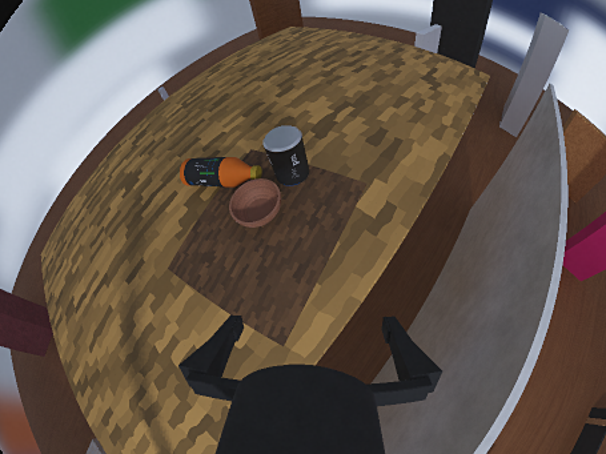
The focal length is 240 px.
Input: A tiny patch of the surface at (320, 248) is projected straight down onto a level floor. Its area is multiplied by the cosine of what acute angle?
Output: 0°.
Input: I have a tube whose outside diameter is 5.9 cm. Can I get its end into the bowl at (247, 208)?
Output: Yep.
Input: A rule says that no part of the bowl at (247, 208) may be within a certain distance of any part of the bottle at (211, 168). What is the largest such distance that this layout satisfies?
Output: 0.9 cm.
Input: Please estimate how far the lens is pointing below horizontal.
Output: 60°.
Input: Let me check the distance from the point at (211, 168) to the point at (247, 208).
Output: 12.2 cm.
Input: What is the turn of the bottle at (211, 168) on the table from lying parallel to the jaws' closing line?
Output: 11°.
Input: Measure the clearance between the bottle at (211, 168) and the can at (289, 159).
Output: 2.6 cm.
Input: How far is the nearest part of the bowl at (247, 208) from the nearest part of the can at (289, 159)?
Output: 2.2 cm.
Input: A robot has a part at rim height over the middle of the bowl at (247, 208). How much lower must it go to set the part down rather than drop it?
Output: 3.6 cm.
